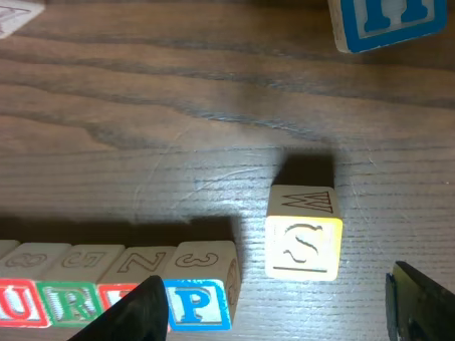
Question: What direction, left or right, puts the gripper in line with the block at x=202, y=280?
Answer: left

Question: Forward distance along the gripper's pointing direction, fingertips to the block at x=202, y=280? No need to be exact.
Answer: 4 cm

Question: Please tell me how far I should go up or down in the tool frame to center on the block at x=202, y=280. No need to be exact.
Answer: 3 cm down

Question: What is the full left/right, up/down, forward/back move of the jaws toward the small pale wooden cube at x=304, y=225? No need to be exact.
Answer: 1 cm to the right; 0 cm up; 4 cm forward

